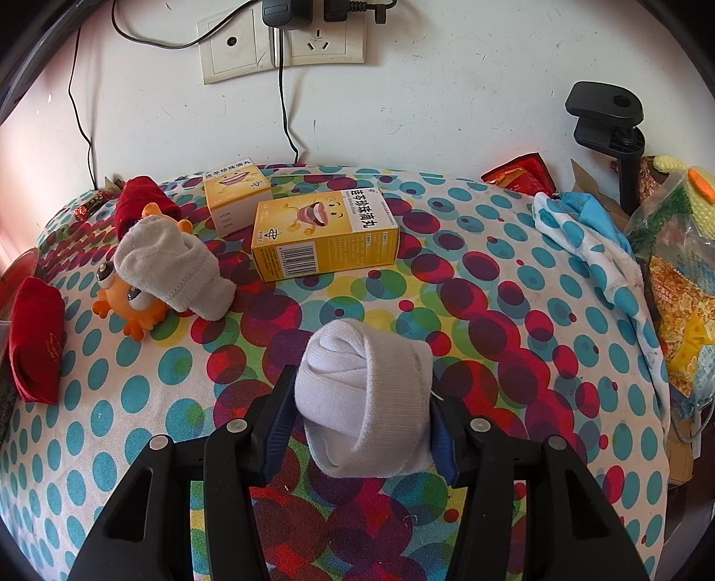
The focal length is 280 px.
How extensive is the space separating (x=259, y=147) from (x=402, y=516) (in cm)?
33.7

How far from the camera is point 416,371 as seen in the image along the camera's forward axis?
0.294ft

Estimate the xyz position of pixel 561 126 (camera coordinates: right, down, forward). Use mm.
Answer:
(218, -189, 185)

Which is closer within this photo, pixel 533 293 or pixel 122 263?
pixel 122 263

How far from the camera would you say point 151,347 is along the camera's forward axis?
135 millimetres

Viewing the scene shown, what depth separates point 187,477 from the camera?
0.060m

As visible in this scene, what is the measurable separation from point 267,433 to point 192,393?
0.075 m

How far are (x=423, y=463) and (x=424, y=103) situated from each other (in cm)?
28.1

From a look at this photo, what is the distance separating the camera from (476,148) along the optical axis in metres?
0.234

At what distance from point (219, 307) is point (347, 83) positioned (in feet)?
0.749

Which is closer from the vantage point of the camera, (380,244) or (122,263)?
(122,263)

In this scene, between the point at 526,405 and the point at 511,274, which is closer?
the point at 526,405

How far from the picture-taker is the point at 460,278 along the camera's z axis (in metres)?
0.168

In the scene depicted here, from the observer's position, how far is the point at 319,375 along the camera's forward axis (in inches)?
3.49

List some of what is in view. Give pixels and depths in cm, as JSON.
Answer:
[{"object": "rolled white sock", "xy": [364, 393], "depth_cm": 8.1}, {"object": "orange toy", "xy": [130, 299], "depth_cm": 12.0}, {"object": "grey sock", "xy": [172, 267], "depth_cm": 11.0}]

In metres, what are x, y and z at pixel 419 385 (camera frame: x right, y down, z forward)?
(0.021, 0.027, 0.088)

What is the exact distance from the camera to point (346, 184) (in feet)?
0.798

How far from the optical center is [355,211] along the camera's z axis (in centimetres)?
16.1
